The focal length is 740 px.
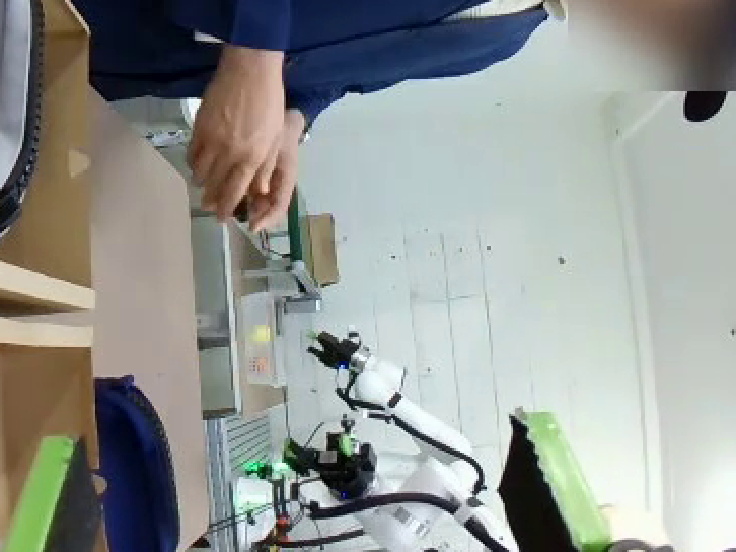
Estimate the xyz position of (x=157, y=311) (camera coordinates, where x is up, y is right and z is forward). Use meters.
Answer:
(-0.050, -0.288, 0.978)

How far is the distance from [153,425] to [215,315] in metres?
1.502

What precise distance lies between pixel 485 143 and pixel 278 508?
7.789 feet

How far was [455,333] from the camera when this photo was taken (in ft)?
11.973

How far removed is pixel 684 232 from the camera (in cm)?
313.7

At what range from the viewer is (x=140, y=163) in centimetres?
95.1

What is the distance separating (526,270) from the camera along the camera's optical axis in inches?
145.83

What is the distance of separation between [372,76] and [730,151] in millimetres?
2383

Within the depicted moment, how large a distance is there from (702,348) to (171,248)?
2661 millimetres

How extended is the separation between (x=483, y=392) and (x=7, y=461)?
10.560ft

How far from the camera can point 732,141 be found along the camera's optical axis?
104.65 inches

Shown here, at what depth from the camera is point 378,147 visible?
385.3 centimetres

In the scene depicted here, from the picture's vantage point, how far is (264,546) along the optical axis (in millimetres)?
2186

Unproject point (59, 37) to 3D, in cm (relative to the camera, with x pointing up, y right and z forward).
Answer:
(19.9, -25.2, 55.0)

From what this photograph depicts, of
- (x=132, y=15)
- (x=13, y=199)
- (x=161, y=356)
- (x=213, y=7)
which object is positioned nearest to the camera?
(x=13, y=199)

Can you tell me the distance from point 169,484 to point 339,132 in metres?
3.324

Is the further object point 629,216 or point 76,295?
point 629,216

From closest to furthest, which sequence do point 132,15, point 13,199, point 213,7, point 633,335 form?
1. point 13,199
2. point 213,7
3. point 132,15
4. point 633,335

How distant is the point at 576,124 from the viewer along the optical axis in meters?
3.853

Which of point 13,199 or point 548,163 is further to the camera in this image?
point 548,163

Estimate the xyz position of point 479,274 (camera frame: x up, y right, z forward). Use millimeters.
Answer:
(4, 568, 3706)

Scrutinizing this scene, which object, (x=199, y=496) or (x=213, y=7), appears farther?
(x=199, y=496)

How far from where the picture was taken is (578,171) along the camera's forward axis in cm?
379.9
